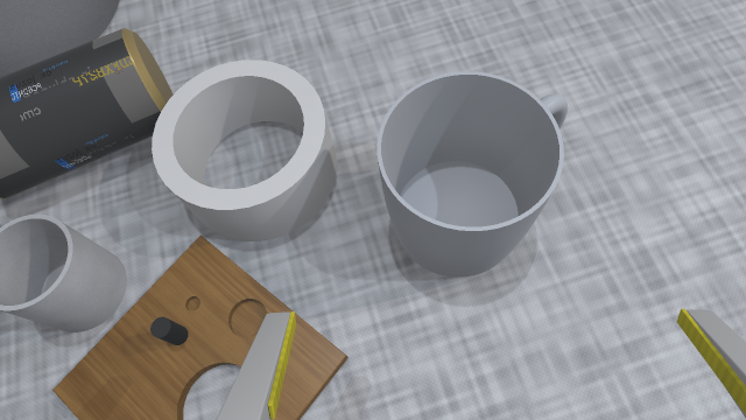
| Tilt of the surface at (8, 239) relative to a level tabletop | 90 deg |
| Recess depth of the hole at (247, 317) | 0.005 meters |
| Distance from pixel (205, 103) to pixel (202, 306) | 0.122 meters |
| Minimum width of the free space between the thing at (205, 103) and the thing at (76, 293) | 0.052 meters |
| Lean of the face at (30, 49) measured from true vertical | 5 deg |
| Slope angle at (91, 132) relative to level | 73 deg |
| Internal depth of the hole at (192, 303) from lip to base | 0.003 meters |
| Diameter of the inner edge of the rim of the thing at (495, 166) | 0.081 meters |
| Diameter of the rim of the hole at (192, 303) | 0.009 meters |
